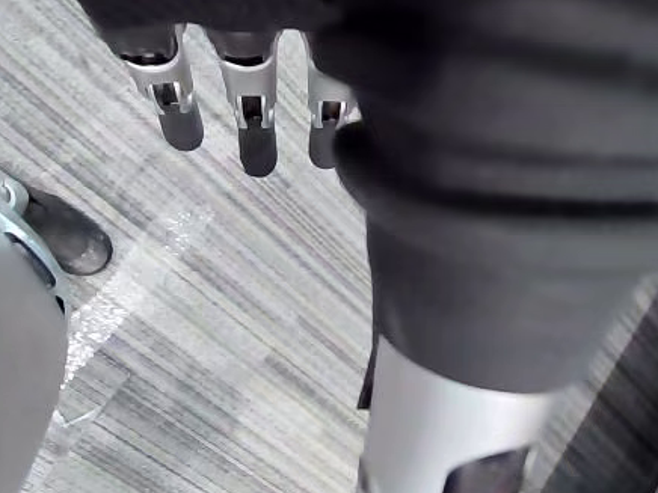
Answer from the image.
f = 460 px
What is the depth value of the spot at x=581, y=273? Around 0.064 m
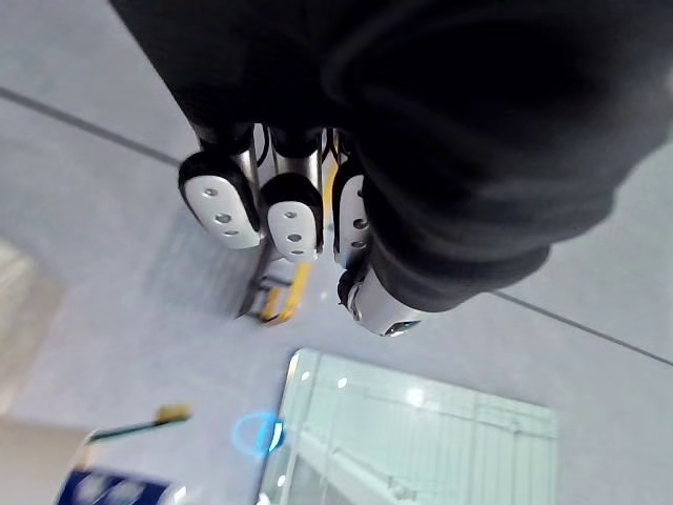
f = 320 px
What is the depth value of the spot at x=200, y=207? Around 0.108 m
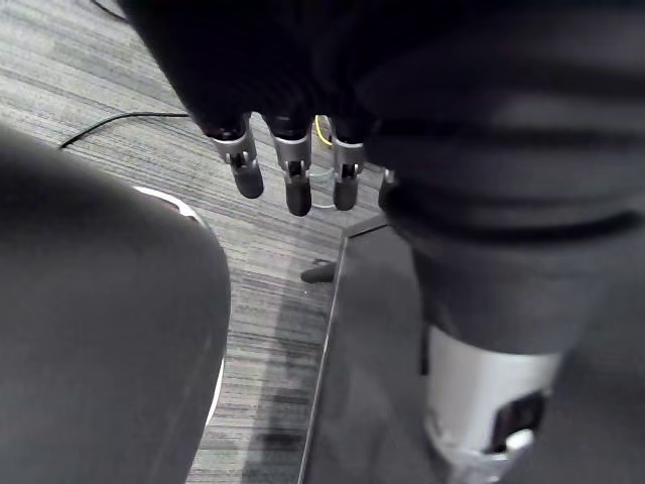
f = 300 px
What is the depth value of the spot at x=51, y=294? Around 0.090 m
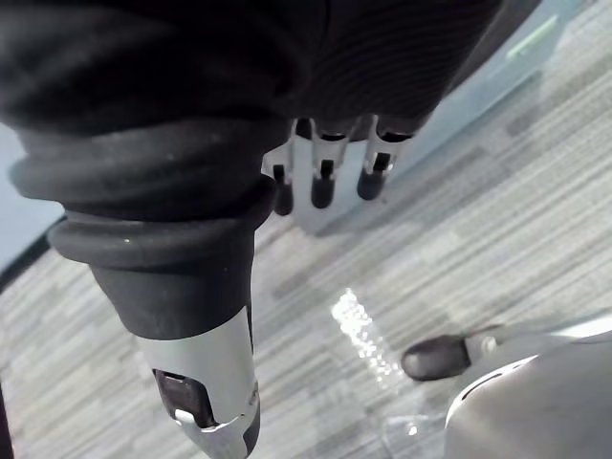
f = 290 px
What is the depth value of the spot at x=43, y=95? Around 0.037 m
